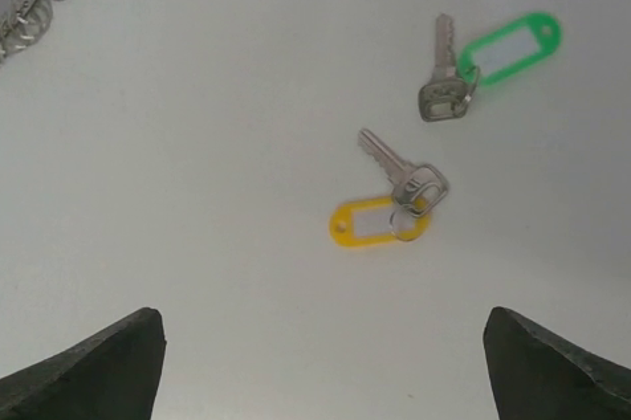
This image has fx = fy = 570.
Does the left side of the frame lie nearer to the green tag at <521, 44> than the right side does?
no
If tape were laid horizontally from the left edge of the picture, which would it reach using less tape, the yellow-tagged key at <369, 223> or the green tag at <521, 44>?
the yellow-tagged key
